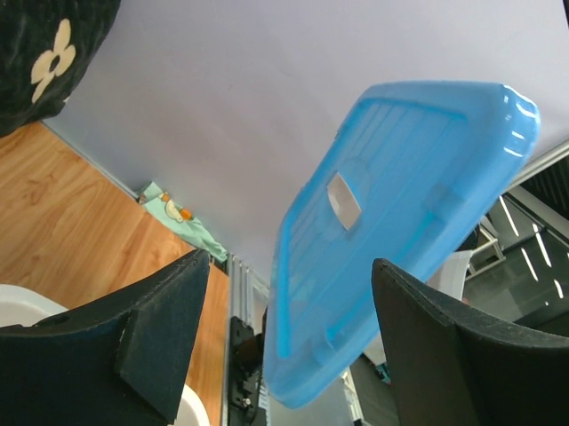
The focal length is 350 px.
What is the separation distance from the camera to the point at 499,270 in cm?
439.2

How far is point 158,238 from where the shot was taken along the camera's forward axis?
28.42 inches

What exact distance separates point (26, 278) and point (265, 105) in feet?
1.716

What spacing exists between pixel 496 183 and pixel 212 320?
0.651 meters

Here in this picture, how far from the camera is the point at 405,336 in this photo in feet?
0.333

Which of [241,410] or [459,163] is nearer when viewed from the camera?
[459,163]

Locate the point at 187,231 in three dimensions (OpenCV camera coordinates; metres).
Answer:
(-0.245, 0.036, 0.827)

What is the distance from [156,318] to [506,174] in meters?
0.156

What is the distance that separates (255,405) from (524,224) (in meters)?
4.928

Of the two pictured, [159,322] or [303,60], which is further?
[303,60]

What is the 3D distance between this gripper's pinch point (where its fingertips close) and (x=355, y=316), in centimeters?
6.6

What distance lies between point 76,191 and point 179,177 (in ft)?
0.792

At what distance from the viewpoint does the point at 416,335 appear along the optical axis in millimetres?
93

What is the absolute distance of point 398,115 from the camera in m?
0.295

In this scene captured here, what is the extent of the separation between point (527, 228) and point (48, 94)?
519.2cm

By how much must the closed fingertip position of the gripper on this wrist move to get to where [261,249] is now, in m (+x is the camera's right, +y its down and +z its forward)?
(-0.077, 0.074, 0.810)

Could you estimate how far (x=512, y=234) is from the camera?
4501mm

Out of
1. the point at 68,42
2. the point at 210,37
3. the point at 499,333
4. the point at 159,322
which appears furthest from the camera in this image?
the point at 210,37

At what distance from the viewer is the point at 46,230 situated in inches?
19.96

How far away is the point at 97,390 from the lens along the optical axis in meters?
0.067

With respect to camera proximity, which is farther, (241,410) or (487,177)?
(241,410)

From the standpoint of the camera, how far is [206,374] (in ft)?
2.000

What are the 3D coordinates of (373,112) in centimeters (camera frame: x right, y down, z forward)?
(9.0, -11.2, 37.3)

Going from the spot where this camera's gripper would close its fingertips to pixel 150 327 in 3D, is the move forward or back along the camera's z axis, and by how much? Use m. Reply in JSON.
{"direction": "back", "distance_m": 0.059}

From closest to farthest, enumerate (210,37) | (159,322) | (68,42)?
(159,322)
(68,42)
(210,37)

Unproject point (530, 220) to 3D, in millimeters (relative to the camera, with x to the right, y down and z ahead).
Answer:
(3096, 55, 4422)

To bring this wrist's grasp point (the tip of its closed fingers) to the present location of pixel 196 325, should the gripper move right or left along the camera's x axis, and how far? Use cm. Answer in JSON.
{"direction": "left", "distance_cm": 3.6}
